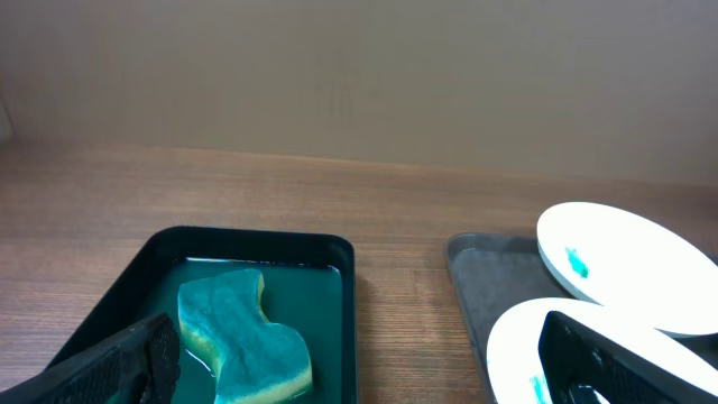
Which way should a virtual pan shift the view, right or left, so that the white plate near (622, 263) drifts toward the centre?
Right.

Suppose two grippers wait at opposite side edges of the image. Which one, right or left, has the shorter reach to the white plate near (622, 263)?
Right.

